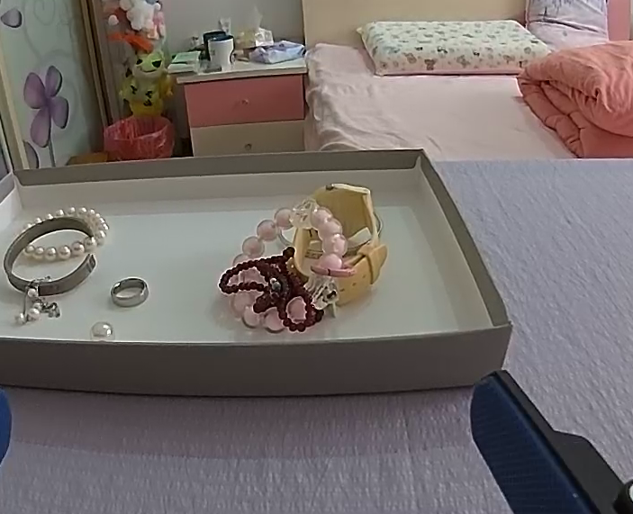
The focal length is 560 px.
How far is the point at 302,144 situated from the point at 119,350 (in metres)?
1.877

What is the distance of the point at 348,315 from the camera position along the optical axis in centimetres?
29.4

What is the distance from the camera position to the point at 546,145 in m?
1.284

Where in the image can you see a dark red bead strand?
(271, 281)

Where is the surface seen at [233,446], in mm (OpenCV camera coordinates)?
(-33, 81, 224)

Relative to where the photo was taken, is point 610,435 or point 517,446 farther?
point 610,435

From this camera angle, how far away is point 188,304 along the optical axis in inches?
12.05

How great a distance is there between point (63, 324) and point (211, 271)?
94 mm

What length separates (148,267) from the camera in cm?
33.6

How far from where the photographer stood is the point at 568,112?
1307 mm

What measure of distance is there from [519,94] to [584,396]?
1564 millimetres

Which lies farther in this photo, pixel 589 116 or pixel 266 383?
pixel 589 116

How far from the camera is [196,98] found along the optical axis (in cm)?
193.5

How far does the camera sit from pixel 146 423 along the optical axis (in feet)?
0.765

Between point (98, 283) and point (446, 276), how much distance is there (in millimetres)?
209

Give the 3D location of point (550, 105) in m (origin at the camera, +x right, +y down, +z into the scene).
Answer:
(0.662, -0.404, 1.410)

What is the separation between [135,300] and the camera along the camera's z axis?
0.997 ft

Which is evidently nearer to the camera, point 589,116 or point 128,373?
point 128,373

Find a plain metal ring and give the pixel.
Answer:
(129, 292)
